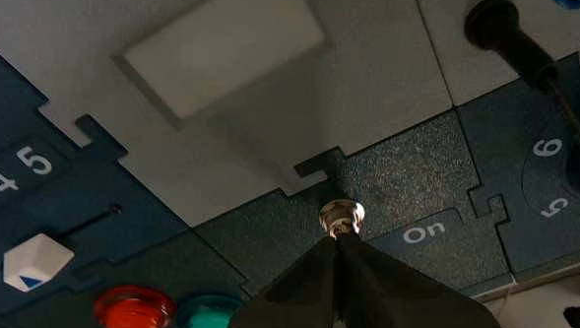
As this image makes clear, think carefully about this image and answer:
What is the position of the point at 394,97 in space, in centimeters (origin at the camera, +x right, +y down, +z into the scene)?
(3.0, -1.9, 12.3)

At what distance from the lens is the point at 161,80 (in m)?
0.116

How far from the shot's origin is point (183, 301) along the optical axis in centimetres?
17.9

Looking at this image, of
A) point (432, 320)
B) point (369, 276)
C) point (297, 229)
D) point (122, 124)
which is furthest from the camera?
point (297, 229)

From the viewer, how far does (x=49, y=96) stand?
0.118 meters

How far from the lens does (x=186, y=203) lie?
0.473 ft

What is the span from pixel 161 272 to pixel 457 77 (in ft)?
0.415

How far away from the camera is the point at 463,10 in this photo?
0.108 meters

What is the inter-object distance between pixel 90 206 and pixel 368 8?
107 mm

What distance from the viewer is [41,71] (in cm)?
11.3

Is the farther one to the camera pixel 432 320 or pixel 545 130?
pixel 545 130

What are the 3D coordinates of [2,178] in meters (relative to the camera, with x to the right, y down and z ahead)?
(-0.088, 0.005, 0.134)

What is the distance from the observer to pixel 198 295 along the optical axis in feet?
0.581

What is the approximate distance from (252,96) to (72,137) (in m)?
0.054

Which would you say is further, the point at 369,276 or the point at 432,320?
the point at 369,276

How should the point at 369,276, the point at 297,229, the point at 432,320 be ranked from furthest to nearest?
1. the point at 297,229
2. the point at 369,276
3. the point at 432,320

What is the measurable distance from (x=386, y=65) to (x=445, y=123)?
2.9 centimetres

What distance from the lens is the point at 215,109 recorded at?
12.3 cm

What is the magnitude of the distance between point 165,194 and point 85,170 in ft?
0.082

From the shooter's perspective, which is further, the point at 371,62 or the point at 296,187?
the point at 296,187

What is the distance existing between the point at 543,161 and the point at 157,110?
4.93 inches

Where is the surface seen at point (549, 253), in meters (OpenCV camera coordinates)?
(0.110, 0.038, 0.172)

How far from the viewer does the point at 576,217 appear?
0.522ft
